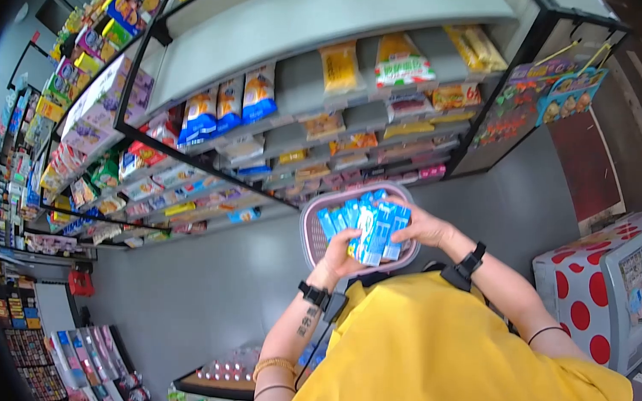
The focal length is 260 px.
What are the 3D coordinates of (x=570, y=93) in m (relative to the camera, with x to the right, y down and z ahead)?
(0.680, -0.301, 0.432)

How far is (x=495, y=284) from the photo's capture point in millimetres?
398

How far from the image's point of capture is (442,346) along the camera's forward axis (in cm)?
25.1

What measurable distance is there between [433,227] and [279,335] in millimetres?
383

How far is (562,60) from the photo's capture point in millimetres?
337

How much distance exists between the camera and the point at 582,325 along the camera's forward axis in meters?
0.70

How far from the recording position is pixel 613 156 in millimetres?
1465

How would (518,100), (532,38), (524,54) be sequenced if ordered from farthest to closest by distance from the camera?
1. (518,100)
2. (524,54)
3. (532,38)

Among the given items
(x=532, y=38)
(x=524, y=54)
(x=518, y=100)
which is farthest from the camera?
(x=518, y=100)

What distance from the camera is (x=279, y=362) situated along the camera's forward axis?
0.43 meters

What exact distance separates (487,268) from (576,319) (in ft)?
3.76

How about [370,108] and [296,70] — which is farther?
[370,108]

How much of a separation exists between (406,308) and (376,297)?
10.2 centimetres

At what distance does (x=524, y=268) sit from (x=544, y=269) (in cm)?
43.2

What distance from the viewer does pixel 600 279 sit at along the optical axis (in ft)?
1.99

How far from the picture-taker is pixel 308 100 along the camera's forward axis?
0.61 meters

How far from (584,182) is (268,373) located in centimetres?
284.9

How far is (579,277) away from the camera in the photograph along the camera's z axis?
2.514 ft

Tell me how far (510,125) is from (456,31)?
410 millimetres

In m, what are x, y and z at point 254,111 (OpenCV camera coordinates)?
(-0.170, -0.215, 0.611)

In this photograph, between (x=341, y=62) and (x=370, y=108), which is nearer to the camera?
(x=341, y=62)

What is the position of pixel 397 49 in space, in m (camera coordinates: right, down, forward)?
(0.179, -0.382, 0.565)
